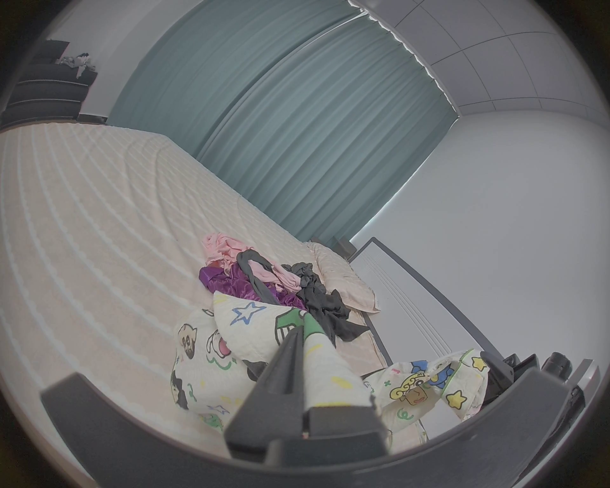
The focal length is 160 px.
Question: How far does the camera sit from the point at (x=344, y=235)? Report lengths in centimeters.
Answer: 182 centimeters

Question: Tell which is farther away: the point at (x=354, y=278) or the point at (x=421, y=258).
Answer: The point at (x=354, y=278)

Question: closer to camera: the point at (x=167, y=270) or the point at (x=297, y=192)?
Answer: The point at (x=167, y=270)

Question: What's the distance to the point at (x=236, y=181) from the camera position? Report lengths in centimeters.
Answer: 145 centimeters

